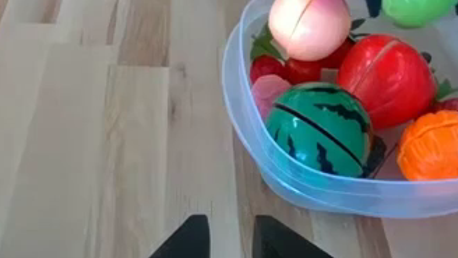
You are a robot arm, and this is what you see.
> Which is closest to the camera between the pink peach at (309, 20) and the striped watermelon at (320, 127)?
The striped watermelon.
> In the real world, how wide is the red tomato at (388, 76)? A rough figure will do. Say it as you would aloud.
Fifty-six millimetres.
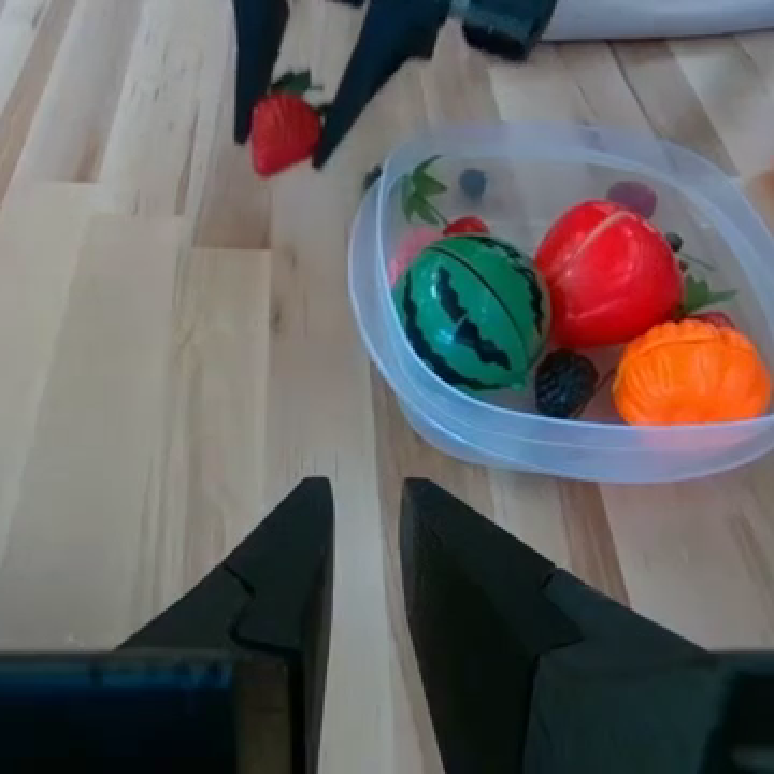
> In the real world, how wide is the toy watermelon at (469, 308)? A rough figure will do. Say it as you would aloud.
Fifty-one millimetres.
